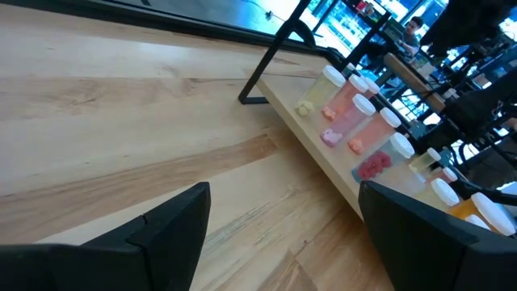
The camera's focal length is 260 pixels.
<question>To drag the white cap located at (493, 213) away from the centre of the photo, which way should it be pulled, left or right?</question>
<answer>right</answer>
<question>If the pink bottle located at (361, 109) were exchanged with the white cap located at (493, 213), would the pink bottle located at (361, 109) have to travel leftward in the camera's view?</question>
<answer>no</answer>
